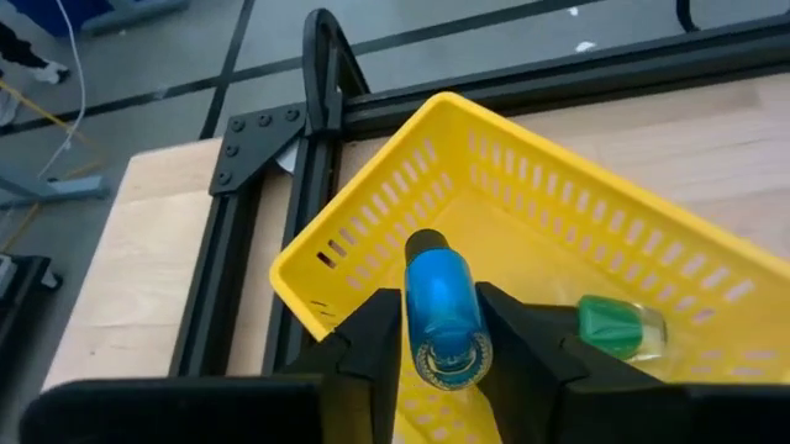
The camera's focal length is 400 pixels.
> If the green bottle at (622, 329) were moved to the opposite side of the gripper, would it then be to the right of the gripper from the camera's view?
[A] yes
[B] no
B
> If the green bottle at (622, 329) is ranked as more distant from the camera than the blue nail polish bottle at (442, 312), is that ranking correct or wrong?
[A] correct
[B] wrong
A
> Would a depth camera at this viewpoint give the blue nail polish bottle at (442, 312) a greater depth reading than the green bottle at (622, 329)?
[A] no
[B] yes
A
